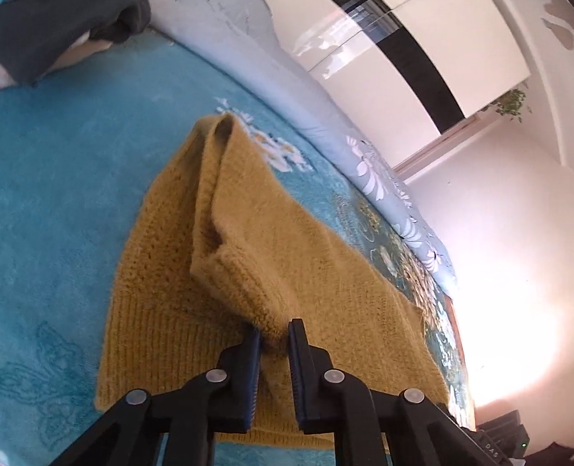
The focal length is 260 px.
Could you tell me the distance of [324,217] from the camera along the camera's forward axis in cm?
44.0

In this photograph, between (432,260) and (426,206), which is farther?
(426,206)

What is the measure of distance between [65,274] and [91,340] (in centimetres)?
4.4

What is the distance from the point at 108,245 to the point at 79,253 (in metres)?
0.02

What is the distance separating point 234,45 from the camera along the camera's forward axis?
532mm

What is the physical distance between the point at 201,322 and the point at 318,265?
0.14 meters

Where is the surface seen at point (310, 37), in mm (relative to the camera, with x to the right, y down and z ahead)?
(180, -1337, 1413)

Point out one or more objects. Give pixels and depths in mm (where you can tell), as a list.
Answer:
- grey floral duvet (309,98)
- teal floral blanket (33,221)
- mustard-yellow knit sweater (190,289): 149 mm

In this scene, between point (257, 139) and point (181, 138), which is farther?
point (257, 139)

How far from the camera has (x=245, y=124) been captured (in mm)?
432

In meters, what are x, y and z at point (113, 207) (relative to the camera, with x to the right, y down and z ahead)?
(-0.131, -0.023, 0.168)

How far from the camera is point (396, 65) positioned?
148.2 cm

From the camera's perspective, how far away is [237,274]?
11.6 cm

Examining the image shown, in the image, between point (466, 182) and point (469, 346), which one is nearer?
point (469, 346)

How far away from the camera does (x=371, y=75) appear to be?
1.56 m

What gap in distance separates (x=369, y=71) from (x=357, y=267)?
71.05 inches

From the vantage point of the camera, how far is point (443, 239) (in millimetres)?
2541

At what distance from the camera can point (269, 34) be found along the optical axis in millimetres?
1103
